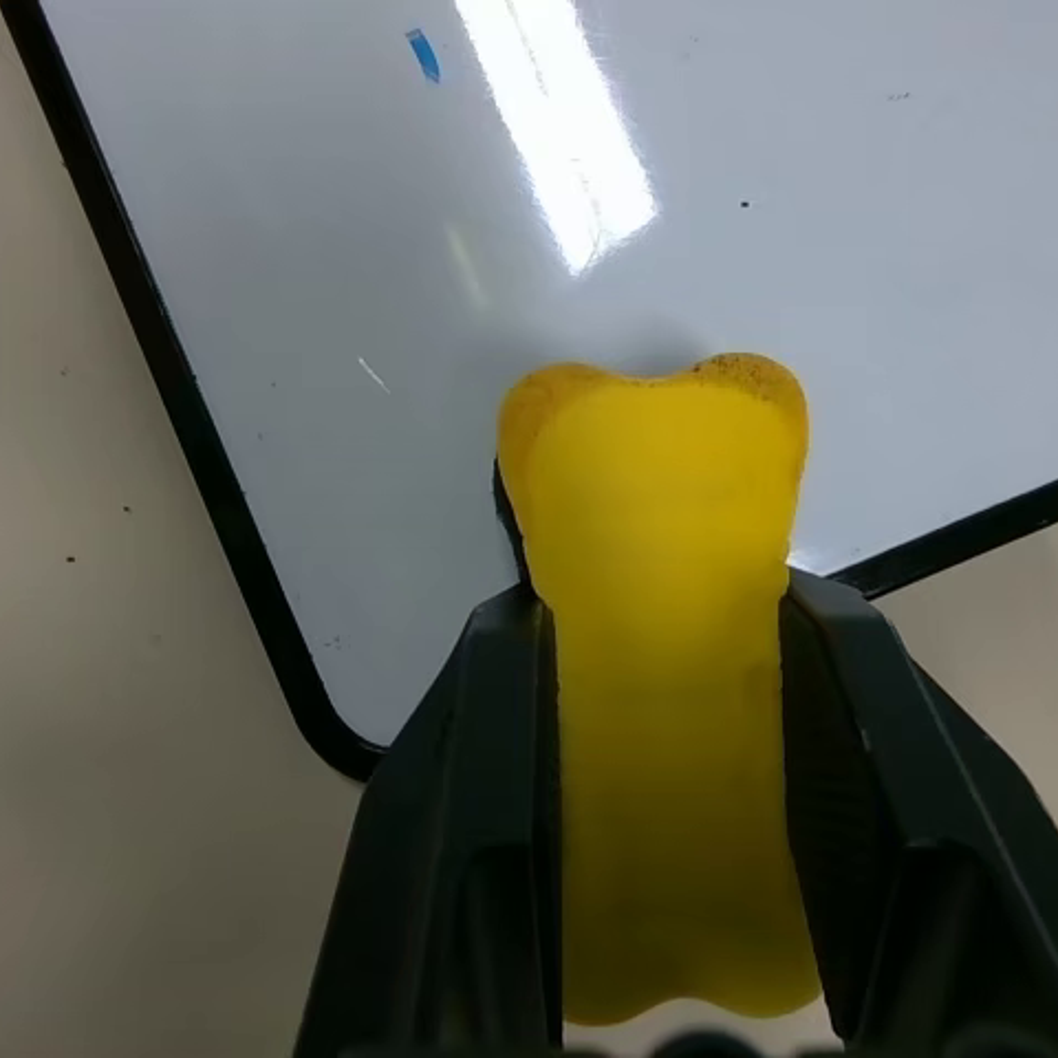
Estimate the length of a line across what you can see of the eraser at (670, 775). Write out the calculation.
Physical size ≈ 6.0 cm
Endpoints: (650, 377), (682, 994)
Size in the image = sqrt((682 - 650)^2 + (994 - 377)^2) = 618 px
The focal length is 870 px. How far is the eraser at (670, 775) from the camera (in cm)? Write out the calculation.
Distance = focal length * physical size / size in the image = 870 * 6.0 / 618 = 8.4 cm
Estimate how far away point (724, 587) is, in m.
0.086
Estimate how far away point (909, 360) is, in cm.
10.8
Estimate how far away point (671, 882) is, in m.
0.082
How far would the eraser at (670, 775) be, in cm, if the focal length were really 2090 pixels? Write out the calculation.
Distance = focal length * physical size / size in the image = 2090 * 6.0 / 618 = 20.3 cm
